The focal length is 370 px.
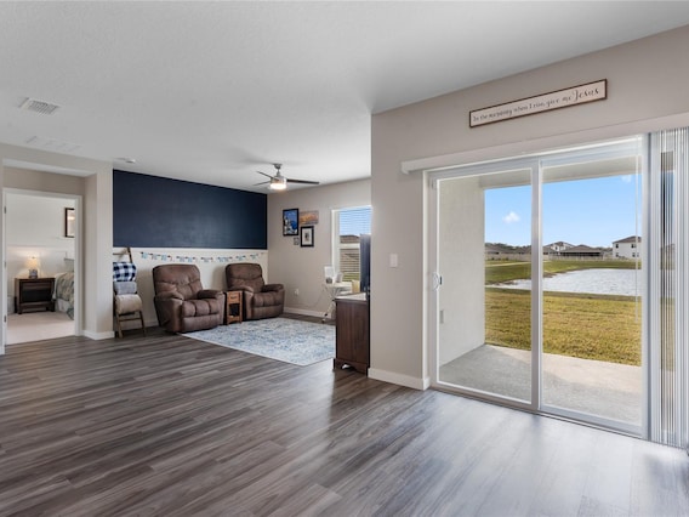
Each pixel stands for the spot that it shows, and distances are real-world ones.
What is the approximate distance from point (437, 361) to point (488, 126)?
81.4 inches

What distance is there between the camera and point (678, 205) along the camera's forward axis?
2228 mm

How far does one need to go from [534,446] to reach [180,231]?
6.56 metres

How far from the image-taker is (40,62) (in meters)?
2.70

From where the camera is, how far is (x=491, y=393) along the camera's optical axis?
121 inches

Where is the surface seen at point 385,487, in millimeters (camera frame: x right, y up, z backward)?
(214, -1196, -1935)

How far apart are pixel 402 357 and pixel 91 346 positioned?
418 centimetres

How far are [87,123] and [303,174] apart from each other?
10.6 ft

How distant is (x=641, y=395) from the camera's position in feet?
8.12

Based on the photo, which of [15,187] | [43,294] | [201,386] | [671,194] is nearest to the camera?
[671,194]

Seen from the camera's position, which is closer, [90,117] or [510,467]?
[510,467]

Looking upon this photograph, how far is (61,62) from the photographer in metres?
2.69

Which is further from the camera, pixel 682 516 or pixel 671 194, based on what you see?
pixel 671 194

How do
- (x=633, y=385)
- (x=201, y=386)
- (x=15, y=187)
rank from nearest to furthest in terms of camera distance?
(x=633, y=385) < (x=201, y=386) < (x=15, y=187)

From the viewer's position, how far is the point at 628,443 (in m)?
2.34

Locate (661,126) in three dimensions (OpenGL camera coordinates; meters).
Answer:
(1.93, 0.80, -2.23)

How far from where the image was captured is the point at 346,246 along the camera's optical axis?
24.2 ft

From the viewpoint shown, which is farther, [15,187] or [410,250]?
[15,187]

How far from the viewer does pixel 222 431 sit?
257 centimetres

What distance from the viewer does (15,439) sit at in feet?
8.05

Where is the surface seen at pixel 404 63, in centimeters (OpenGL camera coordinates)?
(44, 143, -271)

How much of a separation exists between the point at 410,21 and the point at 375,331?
2.60m

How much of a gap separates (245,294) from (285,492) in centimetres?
522
